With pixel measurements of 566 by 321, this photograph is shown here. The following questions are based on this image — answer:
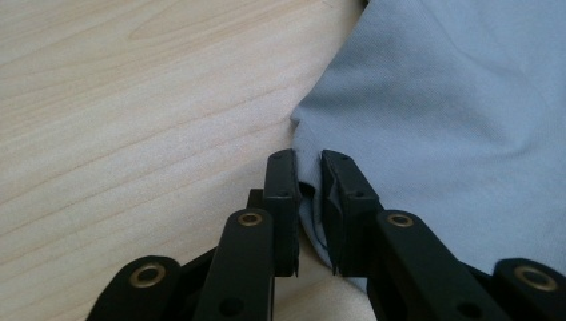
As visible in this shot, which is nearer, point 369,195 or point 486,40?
point 369,195

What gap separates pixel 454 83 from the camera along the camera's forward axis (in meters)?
0.097

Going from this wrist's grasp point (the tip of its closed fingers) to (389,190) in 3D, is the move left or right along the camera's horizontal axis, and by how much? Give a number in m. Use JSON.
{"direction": "right", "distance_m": 0.027}

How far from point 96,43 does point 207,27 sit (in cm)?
5.1

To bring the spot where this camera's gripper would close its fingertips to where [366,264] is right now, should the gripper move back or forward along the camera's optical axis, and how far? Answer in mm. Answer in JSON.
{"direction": "back", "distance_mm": 36}

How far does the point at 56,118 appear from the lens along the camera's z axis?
123mm

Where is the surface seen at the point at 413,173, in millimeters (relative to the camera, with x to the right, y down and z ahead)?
(45, 4, 100)

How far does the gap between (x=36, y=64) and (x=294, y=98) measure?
117 mm

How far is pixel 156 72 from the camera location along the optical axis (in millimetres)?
130

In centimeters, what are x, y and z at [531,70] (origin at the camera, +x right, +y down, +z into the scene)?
(10.5, -3.8, 12.1)

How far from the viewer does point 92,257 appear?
10.8 centimetres

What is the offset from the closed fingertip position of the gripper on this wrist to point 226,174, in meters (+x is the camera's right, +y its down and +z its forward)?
(-0.033, -0.002, 0.005)

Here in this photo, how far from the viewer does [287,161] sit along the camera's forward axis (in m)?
0.091

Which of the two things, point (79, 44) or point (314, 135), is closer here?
point (314, 135)

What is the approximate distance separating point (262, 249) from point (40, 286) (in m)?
0.098

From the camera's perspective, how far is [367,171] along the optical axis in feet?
0.332

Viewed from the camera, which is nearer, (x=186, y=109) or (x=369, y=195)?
(x=369, y=195)

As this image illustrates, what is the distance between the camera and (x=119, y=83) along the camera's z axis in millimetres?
128

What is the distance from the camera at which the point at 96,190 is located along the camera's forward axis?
4.52 inches

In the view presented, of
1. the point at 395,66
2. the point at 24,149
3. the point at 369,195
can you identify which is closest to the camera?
the point at 369,195

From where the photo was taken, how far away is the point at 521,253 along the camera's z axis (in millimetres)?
95

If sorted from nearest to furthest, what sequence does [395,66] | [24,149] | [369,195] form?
[369,195], [395,66], [24,149]

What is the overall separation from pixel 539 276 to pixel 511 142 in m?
0.068

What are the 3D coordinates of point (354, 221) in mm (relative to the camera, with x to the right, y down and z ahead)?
(18, 16, 75)

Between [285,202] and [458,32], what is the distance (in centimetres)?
11.1

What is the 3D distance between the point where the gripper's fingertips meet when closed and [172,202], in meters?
0.054

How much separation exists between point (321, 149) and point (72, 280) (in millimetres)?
103
